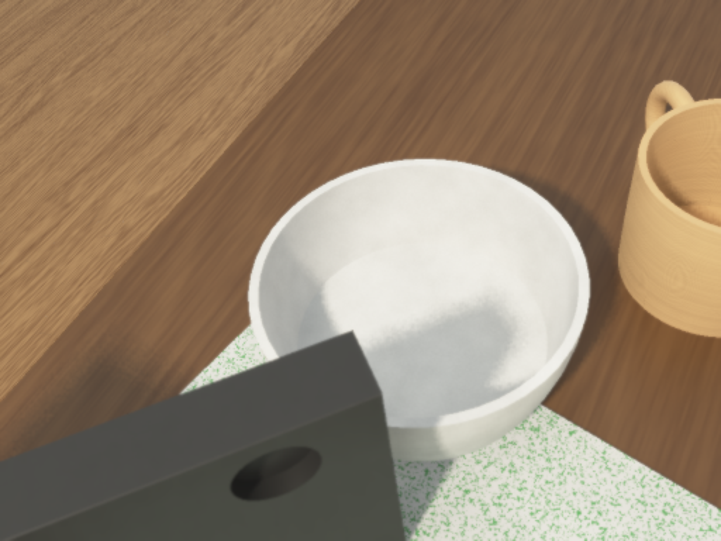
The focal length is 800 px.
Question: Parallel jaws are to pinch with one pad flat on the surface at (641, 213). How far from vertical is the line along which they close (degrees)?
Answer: 90

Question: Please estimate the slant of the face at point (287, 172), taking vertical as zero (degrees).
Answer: 90

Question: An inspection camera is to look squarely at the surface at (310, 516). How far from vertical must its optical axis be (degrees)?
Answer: 90

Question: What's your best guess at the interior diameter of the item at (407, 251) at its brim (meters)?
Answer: 0.138

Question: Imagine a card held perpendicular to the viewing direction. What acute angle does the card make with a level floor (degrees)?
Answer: 40

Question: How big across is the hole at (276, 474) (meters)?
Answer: 0.029

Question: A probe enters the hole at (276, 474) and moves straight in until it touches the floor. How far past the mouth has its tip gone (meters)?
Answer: 0.007

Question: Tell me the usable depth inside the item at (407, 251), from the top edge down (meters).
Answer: 0.047

